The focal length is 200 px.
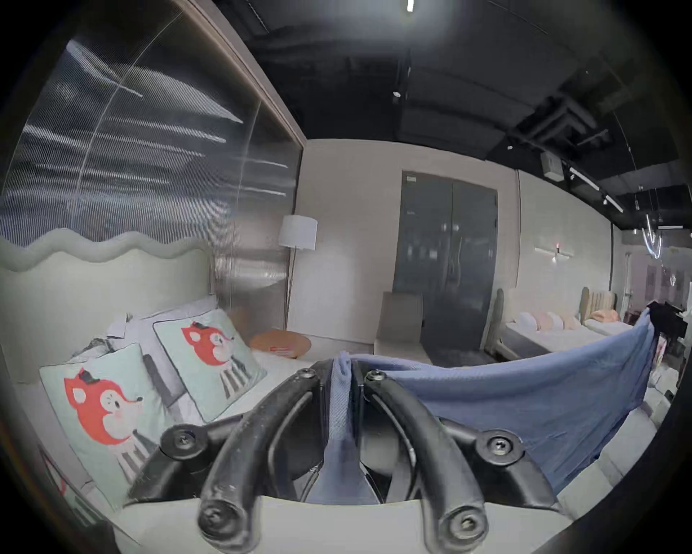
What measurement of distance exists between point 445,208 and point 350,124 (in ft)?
5.832

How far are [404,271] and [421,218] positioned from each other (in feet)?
2.344

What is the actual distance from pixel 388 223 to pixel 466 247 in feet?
3.610

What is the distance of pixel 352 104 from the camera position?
7.746 feet

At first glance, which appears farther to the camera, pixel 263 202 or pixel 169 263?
pixel 263 202

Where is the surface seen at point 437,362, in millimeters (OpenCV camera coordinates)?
(1131, 1065, 2251)

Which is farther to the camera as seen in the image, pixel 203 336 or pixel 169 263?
pixel 169 263

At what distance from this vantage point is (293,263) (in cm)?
258.0

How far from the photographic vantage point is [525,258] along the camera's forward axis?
229.2 cm

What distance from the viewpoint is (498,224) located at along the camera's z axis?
2.332m

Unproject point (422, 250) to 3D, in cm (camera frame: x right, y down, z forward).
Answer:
(96.9, -32.8, 248.4)

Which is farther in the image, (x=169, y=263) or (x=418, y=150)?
(x=418, y=150)

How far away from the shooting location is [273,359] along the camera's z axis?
41.65 inches

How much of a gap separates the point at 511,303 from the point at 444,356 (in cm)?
119.8

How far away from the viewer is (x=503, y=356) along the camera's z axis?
2087mm

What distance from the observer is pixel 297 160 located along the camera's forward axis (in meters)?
2.436

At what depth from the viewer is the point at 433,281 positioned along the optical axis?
8.220 feet

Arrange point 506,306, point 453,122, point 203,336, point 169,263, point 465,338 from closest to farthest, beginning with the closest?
1. point 203,336
2. point 169,263
3. point 453,122
4. point 506,306
5. point 465,338

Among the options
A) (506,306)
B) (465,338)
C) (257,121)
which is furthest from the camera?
(465,338)

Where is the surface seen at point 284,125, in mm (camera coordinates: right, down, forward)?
(-714, -1745, 1886)

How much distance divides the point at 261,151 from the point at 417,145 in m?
2.028

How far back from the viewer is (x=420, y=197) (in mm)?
2427

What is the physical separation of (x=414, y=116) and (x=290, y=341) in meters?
2.666
